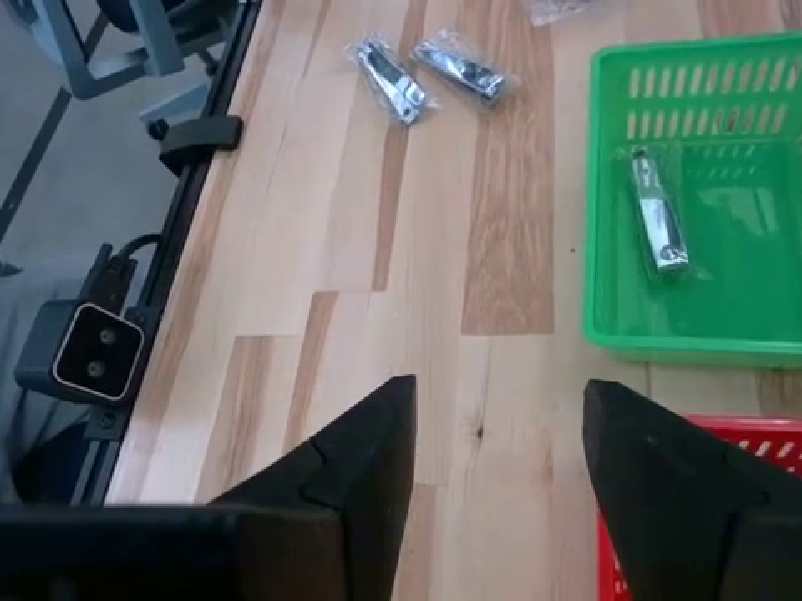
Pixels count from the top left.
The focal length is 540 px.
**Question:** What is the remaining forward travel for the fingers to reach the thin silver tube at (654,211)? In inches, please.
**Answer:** The thin silver tube at (654,211) is 6.7in ahead.

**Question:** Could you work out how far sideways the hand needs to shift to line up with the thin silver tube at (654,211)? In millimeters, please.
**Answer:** Just about 91mm to the right.

